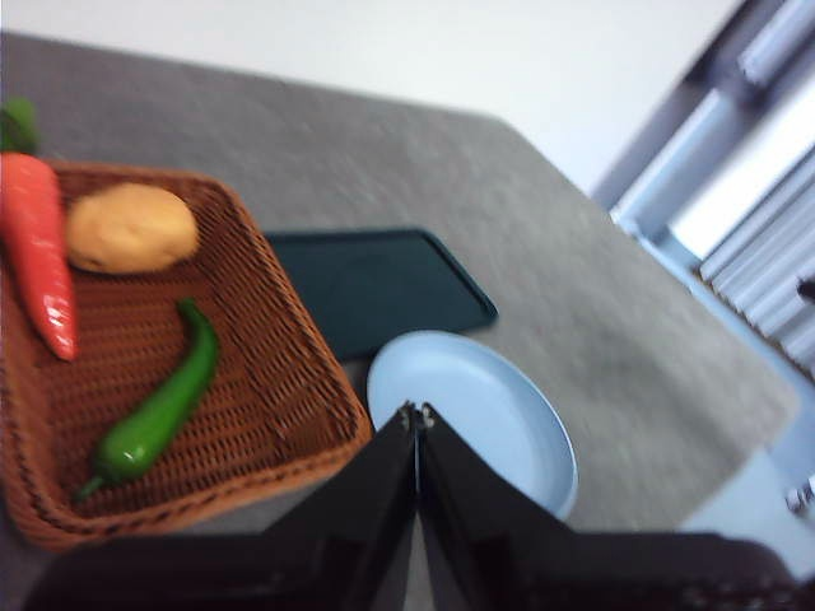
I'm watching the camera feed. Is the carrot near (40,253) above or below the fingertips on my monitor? above
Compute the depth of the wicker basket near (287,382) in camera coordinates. about 41.4 cm
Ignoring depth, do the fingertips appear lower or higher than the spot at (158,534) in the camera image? higher
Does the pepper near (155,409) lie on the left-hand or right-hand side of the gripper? left
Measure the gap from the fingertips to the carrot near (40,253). about 35.2 cm
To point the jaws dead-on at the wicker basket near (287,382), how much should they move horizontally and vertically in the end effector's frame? left: 9.4 cm, then down: 12.5 cm
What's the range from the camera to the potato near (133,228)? about 40.9 cm
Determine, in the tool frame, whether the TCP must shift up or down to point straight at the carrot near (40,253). down
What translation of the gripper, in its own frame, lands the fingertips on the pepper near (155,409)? left: 15.5 cm, then down: 10.6 cm, then forward: 19.6 cm
